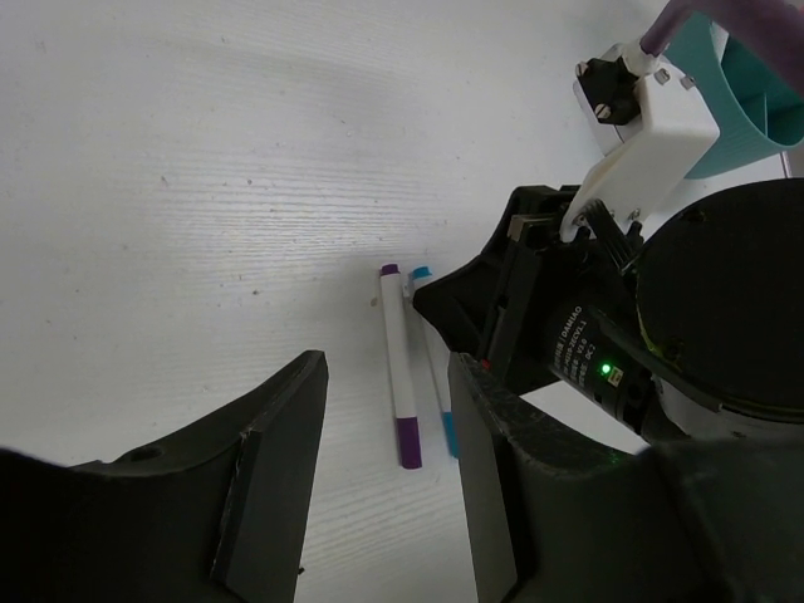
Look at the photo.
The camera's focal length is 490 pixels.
the pink-capped marker at (403, 395) L-R distance from jaws (centimetres) ... right 0.5
end effector tip to the light blue marker at (420, 277) distance (centimetres) ... 16.9
the teal organiser cup at (758, 112) sideways distance from gripper (centimetres) ... right 28.6
remaining fingertip advance to the pink-capped marker at (403, 395) (centimetres) ... 6.4
forward gap from fingertips along the approach axis to the teal organiser cup at (758, 112) (centimetres) ... 28.0
